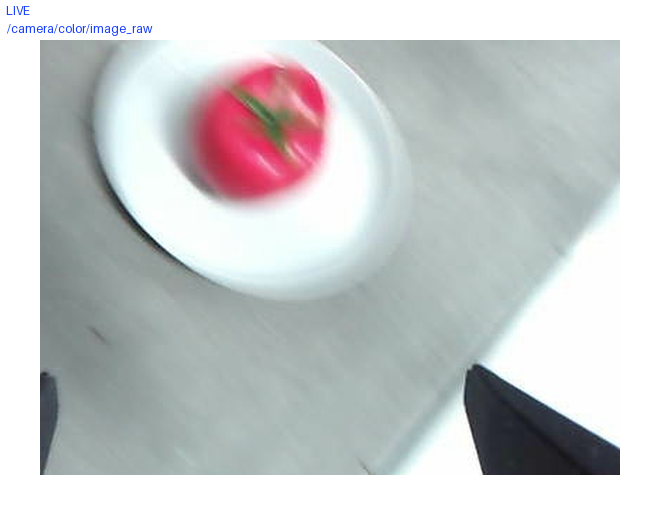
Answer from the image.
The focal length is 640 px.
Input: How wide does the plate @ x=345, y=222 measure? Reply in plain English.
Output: 0.210m or so.
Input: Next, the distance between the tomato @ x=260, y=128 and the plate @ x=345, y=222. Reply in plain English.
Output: I'd say 0.084m.
